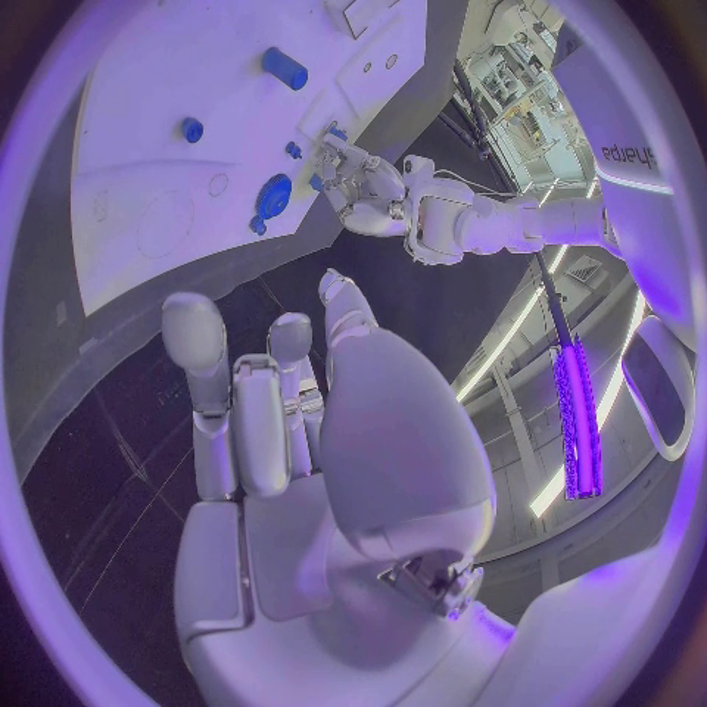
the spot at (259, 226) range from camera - 249 millimetres
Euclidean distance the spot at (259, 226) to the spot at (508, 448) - 3128 millimetres
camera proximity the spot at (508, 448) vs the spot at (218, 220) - The spot at (218, 220)
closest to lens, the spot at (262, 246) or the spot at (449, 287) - The spot at (262, 246)
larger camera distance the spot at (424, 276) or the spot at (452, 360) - The spot at (452, 360)
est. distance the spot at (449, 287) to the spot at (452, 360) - 379 millimetres
